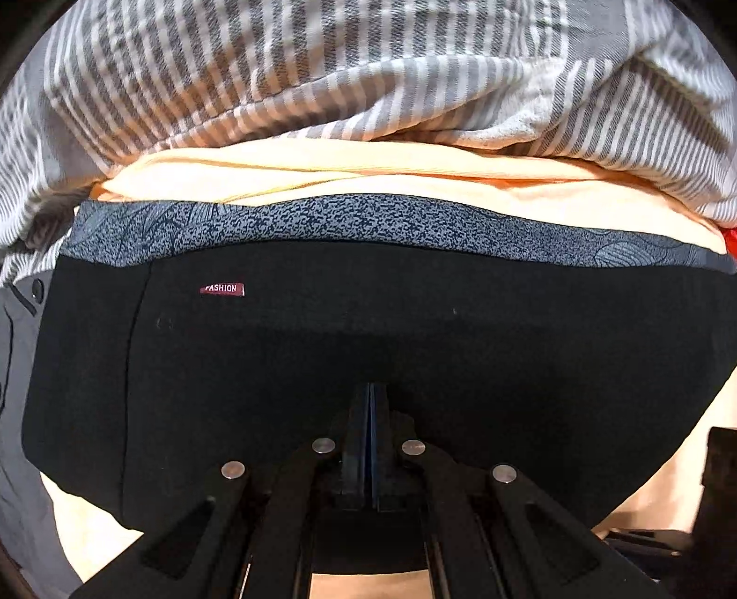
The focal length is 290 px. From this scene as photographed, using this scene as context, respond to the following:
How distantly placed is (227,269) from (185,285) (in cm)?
3.4

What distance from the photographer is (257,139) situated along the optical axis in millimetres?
182

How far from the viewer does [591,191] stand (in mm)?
196

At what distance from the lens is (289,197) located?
0.18 m

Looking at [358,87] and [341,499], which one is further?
[358,87]

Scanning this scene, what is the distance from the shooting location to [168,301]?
0.16 m

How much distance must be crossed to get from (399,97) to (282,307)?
15.3cm

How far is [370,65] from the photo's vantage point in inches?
5.36

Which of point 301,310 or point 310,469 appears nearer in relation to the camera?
point 310,469

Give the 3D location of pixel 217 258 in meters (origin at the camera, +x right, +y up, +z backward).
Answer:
(-0.098, 0.027, -0.168)

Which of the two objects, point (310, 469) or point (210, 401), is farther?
point (210, 401)

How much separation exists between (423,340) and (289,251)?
3.74 inches

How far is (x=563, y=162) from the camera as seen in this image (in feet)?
0.62

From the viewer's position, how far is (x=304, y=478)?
0.215 feet

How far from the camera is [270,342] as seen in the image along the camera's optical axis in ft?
0.50

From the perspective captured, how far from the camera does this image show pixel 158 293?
0.17m

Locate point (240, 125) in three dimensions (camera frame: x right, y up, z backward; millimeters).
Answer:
(-92, 126, -166)

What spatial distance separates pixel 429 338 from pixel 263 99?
186 millimetres

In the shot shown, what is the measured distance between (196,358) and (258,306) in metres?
0.05

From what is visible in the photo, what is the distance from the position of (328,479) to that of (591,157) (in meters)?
0.29

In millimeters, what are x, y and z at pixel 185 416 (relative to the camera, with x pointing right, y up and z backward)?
(-105, -66, -131)
